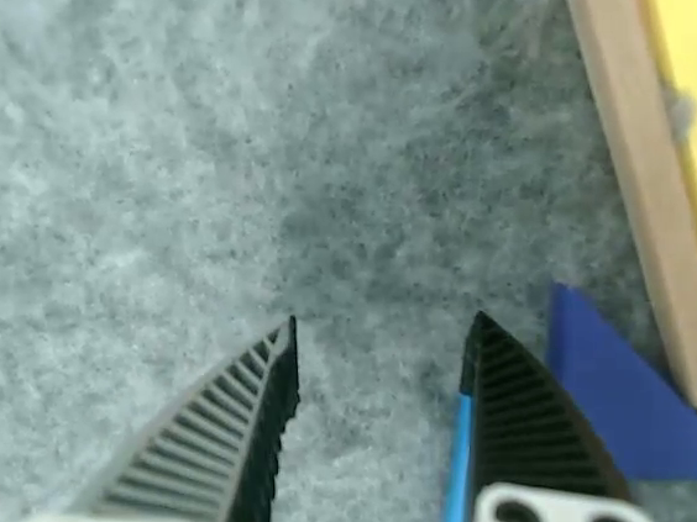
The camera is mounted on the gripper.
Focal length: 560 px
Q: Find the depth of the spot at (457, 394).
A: About 139 mm.
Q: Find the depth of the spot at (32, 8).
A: About 129 mm.
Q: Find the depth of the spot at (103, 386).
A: About 145 mm.
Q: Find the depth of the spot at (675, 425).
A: About 128 mm.
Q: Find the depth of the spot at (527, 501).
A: About 73 mm.
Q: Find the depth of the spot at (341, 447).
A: About 143 mm.
